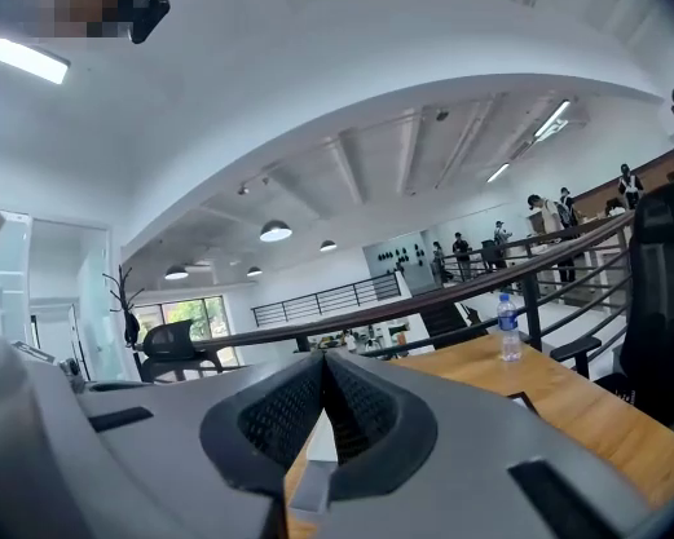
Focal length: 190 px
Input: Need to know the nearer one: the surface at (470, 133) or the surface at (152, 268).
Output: Going with the surface at (470, 133).
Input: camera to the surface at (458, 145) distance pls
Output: The camera is 356cm from the surface at (458, 145).
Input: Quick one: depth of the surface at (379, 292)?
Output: Roughly 619cm from the viewpoint.
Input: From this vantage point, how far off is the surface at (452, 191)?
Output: Maybe 546cm.
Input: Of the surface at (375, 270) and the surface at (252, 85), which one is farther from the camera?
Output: The surface at (375, 270), I'd say.
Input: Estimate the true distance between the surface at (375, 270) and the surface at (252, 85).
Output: That's roughly 571cm.
